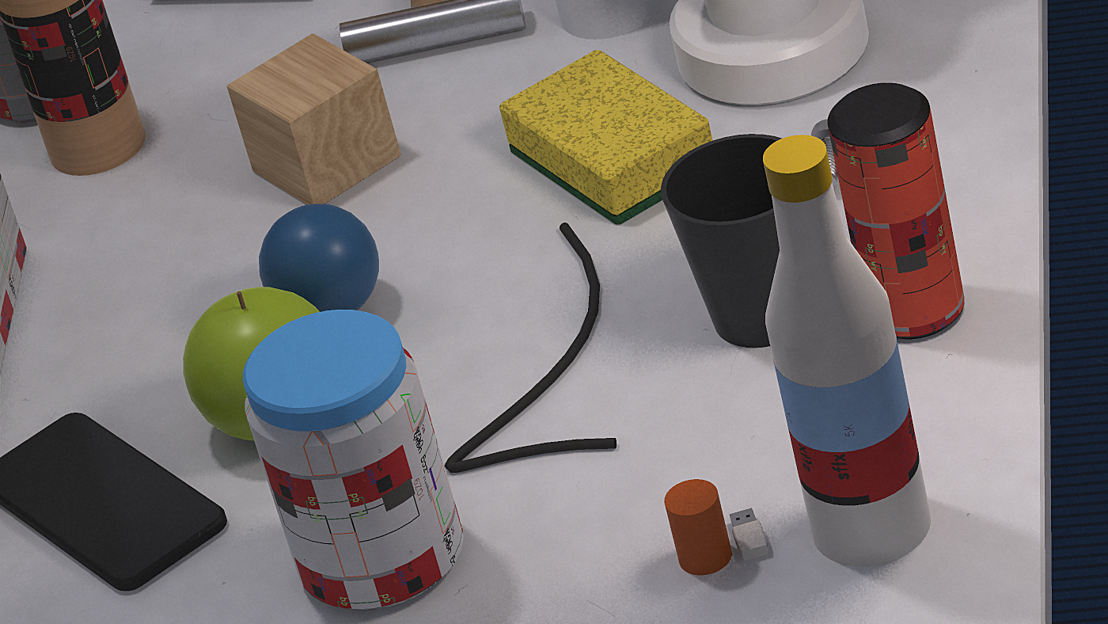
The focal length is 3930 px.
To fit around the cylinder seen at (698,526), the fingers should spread 3cm.
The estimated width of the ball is 7cm.
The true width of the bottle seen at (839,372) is 6cm.
